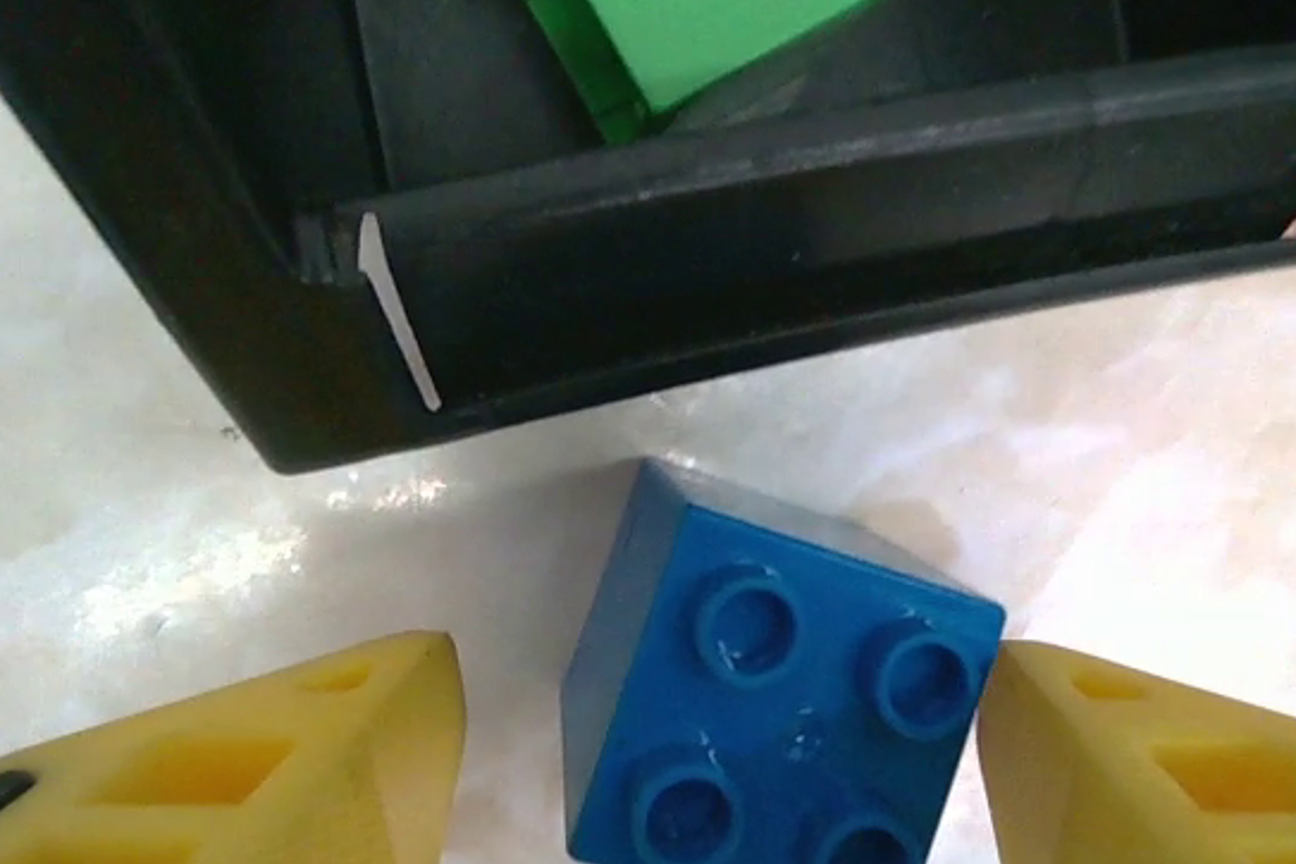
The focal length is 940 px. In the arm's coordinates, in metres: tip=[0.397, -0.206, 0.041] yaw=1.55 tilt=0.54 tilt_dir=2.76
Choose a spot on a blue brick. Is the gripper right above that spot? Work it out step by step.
Blue brick: at (779, 707)
Going straight down, the gripper lands at: (722, 684)
Gap right in the picture ≈ 0.002 m
Gap up in the picture ≈ 0.003 m
Picture right, in the arm's axes = (cos(yaw), sin(yaw)) = (cos(1.55), sin(1.55)) = (0.021, 1.000)
Picture up, in the arm's axes = (-sin(yaw), cos(yaw)) = (-1.000, 0.021)
Move = gap right × picture right + gap up × picture up = 0.002 × (0.021, 1.000) + 0.003 × (-1.000, 0.021) = (-0.003, 0.002) m
Target = tip + move = (0.397, -0.206) + (-0.003, 0.002) = (0.394, -0.204) m
Length of the move = √((-0.003)² + 0.002²) = 0.004 m
Lined up (within 0.02 m)? 0.004 < 0.02, so yes
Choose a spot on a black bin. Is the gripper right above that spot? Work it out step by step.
Black bin: at (874, 239)
Going straight down, the gripper lands at: (722, 684)
Gap right in the picture ≈ 0.011 m
Gap up in the picture ≈ 0.043 m
Picture right, in the arm's axes = (cos(yaw), sin(yaw)) = (cos(1.55), sin(1.55)) = (0.021, 1.000)
Picture up, in the arm's axes = (-sin(yaw), cos(yaw)) = (-1.000, 0.021)
Move = gap right × picture right + gap up × picture up = 0.011 × (0.021, 1.000) + 0.043 × (-1.000, 0.021) = (-0.043, 0.012) m
Target = tip + move = (0.397, -0.206) + (-0.043, 0.012) = (0.354, -0.194) m
Length of the move = √((-0.043)² + 0.012²) = 0.045 m
Lined up (within 0.02 m)? 0.045 ≥ 0.02, so no
